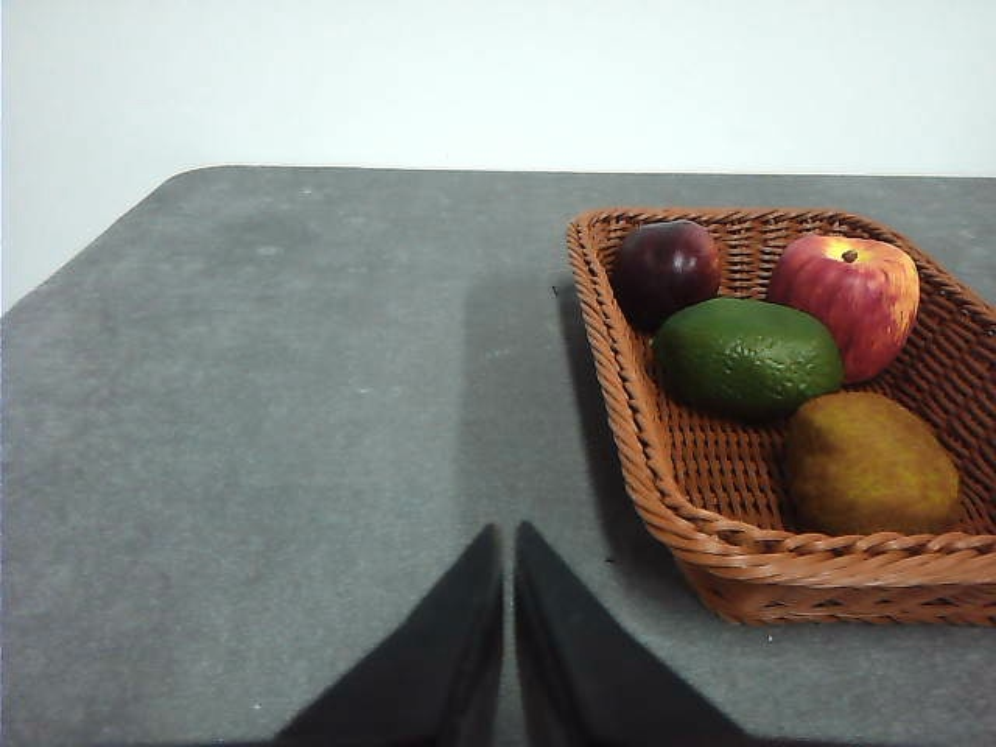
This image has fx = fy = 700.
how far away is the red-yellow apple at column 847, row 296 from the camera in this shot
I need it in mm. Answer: 337 millimetres
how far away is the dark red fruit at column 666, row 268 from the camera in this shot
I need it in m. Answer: 0.385 metres
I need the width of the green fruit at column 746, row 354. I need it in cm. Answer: 5.7 centimetres
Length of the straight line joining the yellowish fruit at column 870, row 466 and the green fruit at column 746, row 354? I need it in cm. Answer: 7.6 centimetres
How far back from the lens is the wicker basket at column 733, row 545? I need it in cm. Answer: 21.7 centimetres
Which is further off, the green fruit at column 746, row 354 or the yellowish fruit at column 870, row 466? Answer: The green fruit
